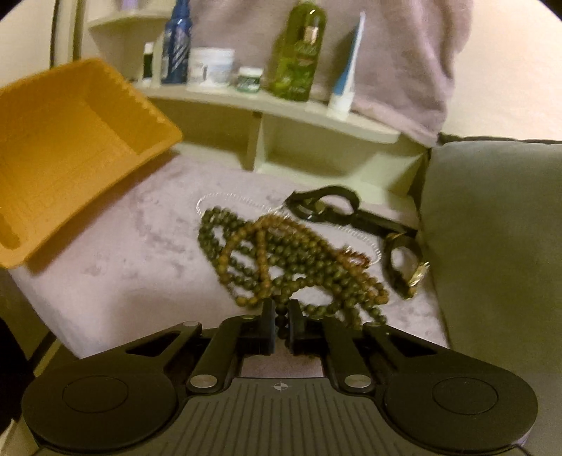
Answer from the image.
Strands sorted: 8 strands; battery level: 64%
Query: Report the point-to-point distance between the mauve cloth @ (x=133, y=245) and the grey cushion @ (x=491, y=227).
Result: 302 mm
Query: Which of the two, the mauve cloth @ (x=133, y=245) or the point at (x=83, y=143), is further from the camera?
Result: the point at (x=83, y=143)
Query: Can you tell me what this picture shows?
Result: A black two-fingered gripper reaches towards a pile of beaded strands on a cloth-covered surface, with an orange tray to the left, a grey cushion to the right and bottles on a shelf behind.
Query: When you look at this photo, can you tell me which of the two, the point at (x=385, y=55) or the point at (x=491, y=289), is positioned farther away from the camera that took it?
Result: the point at (x=385, y=55)
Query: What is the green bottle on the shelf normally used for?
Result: Holding liquid
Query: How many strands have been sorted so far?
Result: So far, 8 strands have been sorted.
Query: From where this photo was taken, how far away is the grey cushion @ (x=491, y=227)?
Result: 163 mm
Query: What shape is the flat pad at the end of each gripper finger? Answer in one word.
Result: Round
